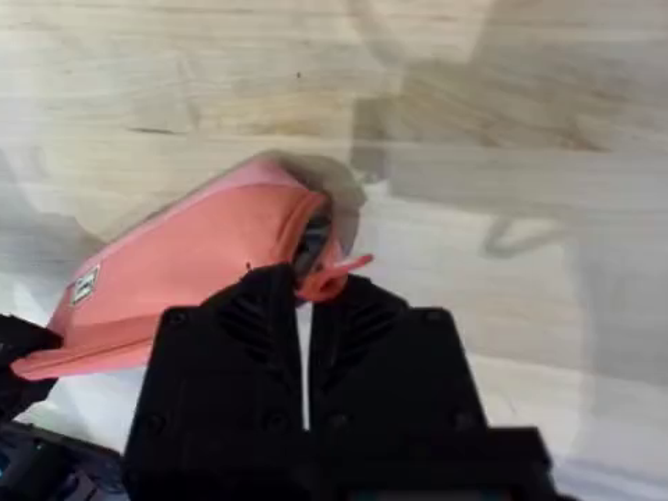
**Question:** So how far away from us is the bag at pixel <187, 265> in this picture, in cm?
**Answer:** ~25.3 cm

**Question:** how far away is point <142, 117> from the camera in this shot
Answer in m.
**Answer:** ~0.293 m

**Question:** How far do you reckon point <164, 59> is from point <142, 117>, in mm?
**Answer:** ~41 mm

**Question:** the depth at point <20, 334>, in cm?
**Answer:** ~30.5 cm

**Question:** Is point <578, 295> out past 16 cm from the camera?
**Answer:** yep

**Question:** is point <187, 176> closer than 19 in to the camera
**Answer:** yep

